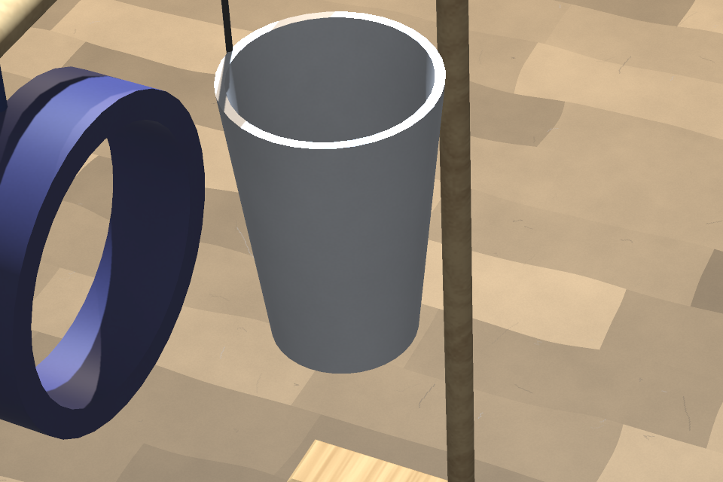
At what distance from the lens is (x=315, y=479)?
101.0 centimetres

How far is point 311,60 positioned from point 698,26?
2.143ft

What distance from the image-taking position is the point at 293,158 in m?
0.621

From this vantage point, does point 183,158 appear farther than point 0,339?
Yes

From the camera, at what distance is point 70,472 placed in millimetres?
1037

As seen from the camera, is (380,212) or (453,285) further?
(453,285)

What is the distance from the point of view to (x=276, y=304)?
676mm

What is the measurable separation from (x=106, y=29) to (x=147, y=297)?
0.725 m

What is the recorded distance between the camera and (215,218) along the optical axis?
3.850ft

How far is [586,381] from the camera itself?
1.068 meters

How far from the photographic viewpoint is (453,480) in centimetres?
97.5

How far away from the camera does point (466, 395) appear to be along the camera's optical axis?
940mm

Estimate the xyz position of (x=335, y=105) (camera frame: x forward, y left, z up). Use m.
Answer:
(0.682, 0.008, 0.041)

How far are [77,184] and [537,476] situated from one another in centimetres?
32.4

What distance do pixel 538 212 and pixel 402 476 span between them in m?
0.211

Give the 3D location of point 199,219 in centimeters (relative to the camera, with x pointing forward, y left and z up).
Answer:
(60.5, 4.4, 0.6)

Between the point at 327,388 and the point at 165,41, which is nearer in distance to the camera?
the point at 327,388
